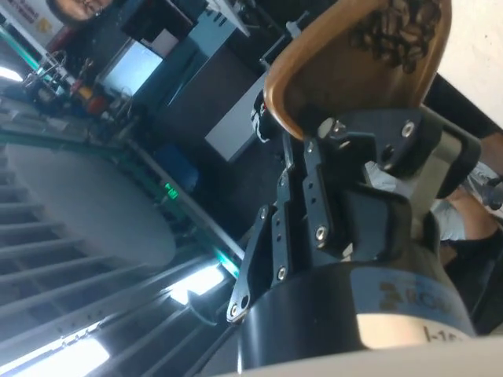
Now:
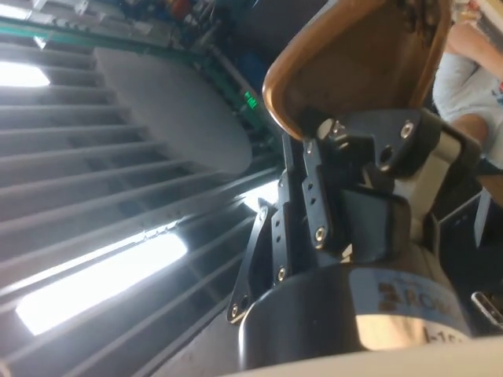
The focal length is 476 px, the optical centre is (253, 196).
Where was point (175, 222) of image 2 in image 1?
[97, 324]
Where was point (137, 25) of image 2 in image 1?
[52, 122]
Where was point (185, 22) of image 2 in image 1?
[102, 118]
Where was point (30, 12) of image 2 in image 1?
out of view
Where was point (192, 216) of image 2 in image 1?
[115, 315]
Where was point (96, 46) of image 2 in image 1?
[7, 143]
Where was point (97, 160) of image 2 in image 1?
[6, 262]
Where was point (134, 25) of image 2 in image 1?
[48, 122]
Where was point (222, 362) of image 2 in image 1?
out of view
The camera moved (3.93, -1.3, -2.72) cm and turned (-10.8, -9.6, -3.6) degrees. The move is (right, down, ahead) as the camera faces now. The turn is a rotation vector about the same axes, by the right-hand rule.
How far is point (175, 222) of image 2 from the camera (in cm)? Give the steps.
Same point in image 1: (97, 324)
Lens distortion: small
Without the rotation = (97, 324) rotated by (10.8, 9.6, 3.6) degrees = (180, 221)
Parallax in x = 180 − 175 = 5 px, too small to triangulate
Estimated depth ≈ 279.5 cm
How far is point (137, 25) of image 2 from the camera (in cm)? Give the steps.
Same point in image 1: (52, 122)
Lens distortion: small
Without the rotation = (52, 122) rotated by (10.8, 9.6, 3.6) degrees = (141, 23)
Parallax in x = 141 − 137 = 4 px, too small to triangulate
Estimated depth ≈ 399.4 cm
